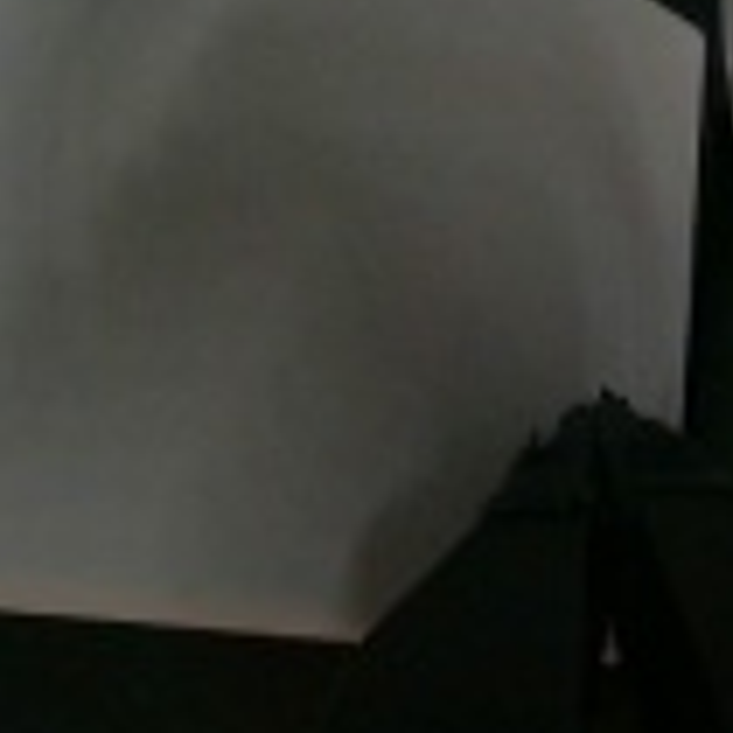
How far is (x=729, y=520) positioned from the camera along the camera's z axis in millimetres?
103

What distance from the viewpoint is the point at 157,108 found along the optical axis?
4.07 inches

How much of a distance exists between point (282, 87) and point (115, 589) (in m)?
0.039

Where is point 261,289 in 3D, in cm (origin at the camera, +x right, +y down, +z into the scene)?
(-1.0, -0.6, 11.1)

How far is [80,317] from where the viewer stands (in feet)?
0.327

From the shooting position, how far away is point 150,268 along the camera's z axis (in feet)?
0.339

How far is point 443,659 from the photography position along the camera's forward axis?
0.290ft

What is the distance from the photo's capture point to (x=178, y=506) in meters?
0.105

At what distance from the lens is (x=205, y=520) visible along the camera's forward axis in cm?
10.7

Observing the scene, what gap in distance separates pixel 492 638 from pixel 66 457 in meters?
0.038

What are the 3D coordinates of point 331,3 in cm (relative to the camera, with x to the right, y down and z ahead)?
(-0.3, -2.8, 11.5)

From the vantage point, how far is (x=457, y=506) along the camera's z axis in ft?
0.415

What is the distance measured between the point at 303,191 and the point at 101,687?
0.123 m

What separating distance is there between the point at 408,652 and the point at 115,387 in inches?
1.26

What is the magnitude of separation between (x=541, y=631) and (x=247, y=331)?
0.037 meters

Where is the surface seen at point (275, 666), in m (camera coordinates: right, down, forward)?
(-0.015, 0.040, 0.200)

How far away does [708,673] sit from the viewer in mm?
84
